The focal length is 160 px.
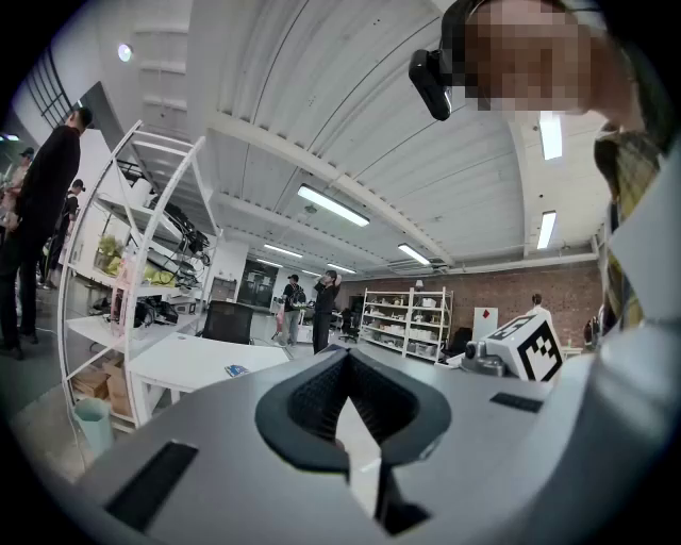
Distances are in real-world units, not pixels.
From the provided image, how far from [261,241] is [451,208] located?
539.9 cm

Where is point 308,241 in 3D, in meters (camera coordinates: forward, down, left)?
(4.742, -0.890, 1.048)

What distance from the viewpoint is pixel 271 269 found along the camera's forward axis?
5830mm

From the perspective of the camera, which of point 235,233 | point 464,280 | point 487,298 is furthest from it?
point 235,233

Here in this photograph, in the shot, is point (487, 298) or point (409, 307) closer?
point (487, 298)

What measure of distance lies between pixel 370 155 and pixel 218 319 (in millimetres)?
2541

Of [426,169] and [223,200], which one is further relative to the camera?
[223,200]

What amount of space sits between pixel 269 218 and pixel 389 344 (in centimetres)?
493.0

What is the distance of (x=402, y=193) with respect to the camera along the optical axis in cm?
220.3

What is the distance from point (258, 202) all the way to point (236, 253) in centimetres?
322.0

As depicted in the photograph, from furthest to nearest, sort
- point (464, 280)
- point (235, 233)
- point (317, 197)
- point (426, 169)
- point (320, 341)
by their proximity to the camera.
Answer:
point (235, 233)
point (464, 280)
point (320, 341)
point (317, 197)
point (426, 169)

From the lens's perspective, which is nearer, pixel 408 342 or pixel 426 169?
pixel 426 169

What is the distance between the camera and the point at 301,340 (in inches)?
157.61

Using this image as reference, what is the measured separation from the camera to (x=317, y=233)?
3975 millimetres

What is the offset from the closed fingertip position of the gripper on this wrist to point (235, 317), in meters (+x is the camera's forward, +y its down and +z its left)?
(1.416, 0.464, 1.176)

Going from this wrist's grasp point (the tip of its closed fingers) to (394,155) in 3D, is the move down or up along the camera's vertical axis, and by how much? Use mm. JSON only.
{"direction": "up", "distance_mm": 1415}

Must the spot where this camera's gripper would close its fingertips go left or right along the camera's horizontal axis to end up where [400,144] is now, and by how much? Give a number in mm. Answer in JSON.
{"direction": "right", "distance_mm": 633}

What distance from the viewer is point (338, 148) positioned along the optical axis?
1655mm

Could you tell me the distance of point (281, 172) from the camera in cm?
217.8

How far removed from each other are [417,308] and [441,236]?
6.893ft

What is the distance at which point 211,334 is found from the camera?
4.239 feet

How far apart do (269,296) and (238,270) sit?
1508 millimetres

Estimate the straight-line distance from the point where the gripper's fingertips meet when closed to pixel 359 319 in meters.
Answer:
6.189

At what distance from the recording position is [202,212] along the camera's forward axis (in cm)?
139.5

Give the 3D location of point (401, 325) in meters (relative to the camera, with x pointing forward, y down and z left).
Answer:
(4.734, 1.726, -1.854)

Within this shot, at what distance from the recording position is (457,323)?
11.899 ft

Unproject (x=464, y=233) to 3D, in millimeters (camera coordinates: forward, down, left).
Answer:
(2767, -750, -2476)
